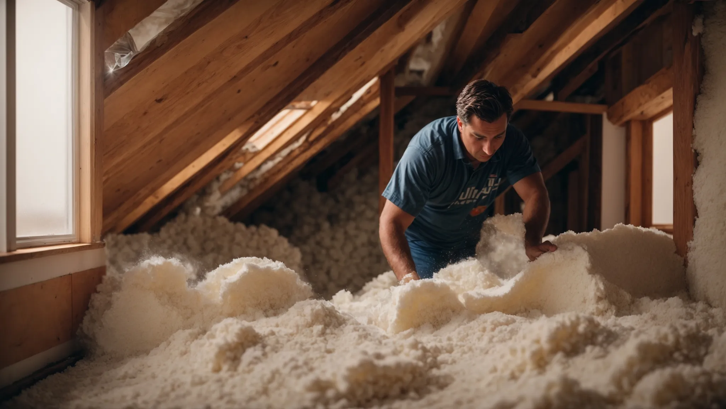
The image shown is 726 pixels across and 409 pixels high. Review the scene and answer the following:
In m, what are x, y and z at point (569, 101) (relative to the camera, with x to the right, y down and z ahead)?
(1.80, -0.90, 4.39)

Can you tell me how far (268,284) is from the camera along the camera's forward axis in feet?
4.87

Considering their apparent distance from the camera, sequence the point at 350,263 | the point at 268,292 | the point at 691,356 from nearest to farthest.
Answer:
1. the point at 691,356
2. the point at 268,292
3. the point at 350,263

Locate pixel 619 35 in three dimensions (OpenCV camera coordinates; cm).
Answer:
(182, -120, 356)

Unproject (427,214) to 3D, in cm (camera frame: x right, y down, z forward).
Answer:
(28, 5, 217)

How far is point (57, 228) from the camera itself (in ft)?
4.50

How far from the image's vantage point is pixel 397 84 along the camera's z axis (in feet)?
12.9

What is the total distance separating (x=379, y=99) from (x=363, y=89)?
12.3 inches

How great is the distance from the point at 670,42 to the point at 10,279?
166 inches

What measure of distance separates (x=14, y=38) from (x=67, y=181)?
0.44m

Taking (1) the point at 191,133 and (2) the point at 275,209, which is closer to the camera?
(1) the point at 191,133

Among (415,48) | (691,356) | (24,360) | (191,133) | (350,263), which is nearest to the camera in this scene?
(691,356)

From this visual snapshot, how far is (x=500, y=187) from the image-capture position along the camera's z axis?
7.55 feet

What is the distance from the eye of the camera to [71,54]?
4.43ft

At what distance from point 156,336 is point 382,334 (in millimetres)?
607

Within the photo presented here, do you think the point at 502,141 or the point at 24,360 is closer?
the point at 24,360

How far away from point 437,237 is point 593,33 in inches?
58.3

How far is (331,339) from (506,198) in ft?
12.6

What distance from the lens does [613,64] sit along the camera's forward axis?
408 centimetres

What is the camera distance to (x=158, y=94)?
1.67 metres

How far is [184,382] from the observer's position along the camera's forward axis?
3.53 ft

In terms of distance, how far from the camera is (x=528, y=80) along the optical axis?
10.3 feet
